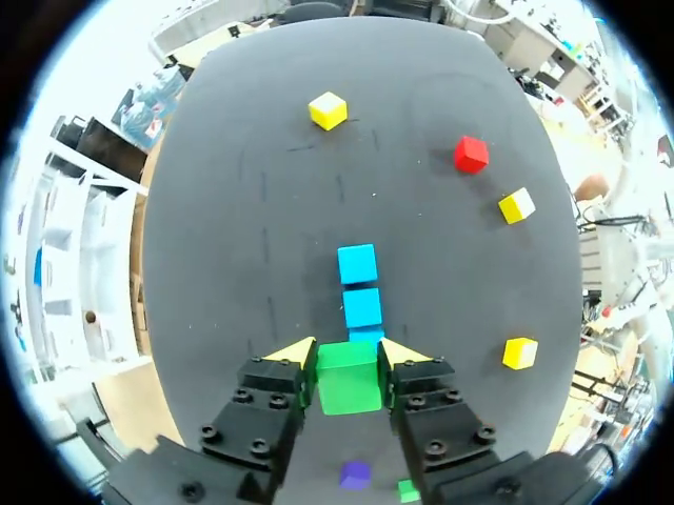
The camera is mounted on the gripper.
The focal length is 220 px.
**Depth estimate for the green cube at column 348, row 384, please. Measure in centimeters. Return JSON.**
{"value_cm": 9.0}

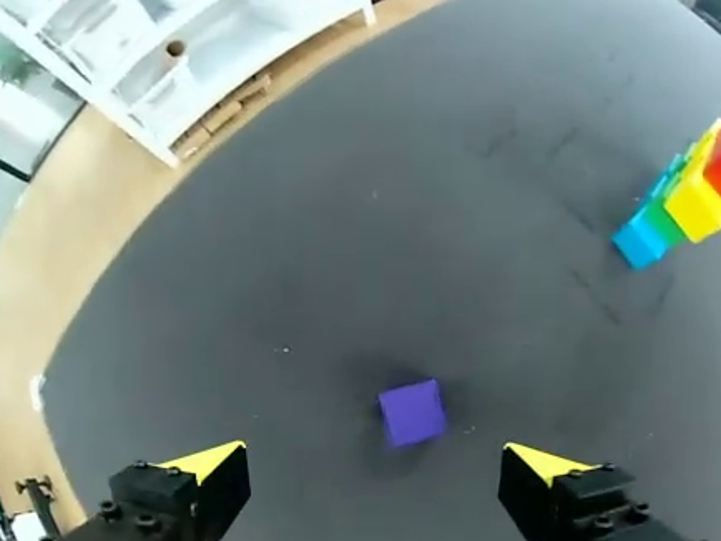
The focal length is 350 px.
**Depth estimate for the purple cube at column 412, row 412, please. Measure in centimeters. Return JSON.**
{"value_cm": 16.8}

